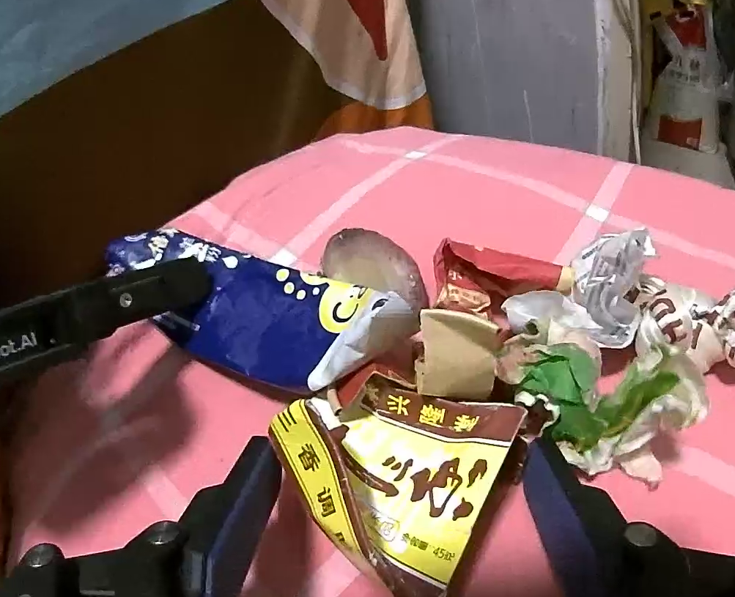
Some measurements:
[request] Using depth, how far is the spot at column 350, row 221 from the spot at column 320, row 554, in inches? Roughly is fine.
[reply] 6
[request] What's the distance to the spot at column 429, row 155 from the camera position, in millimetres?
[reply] 247
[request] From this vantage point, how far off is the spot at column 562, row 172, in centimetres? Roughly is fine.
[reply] 22
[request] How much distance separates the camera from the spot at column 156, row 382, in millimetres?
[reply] 165
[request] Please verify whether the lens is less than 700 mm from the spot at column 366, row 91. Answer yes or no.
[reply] yes
